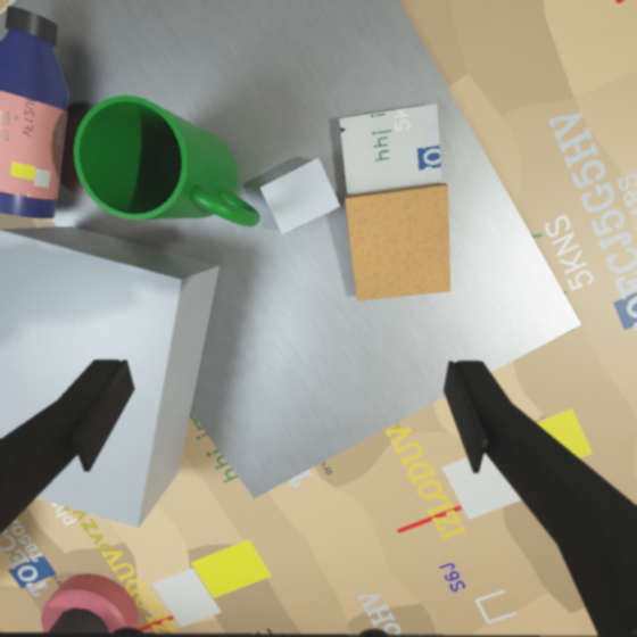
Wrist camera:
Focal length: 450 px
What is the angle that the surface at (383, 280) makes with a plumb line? 79 degrees
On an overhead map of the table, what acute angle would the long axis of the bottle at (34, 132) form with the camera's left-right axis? 75 degrees
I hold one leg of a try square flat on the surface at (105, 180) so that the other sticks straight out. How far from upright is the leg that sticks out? 90 degrees
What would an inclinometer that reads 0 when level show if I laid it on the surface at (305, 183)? 0 degrees
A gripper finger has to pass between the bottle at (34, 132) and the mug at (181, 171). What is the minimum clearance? 6.3 centimeters
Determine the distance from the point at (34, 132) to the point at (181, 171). 9.9 centimeters
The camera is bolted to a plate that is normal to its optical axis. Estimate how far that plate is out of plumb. 76 degrees
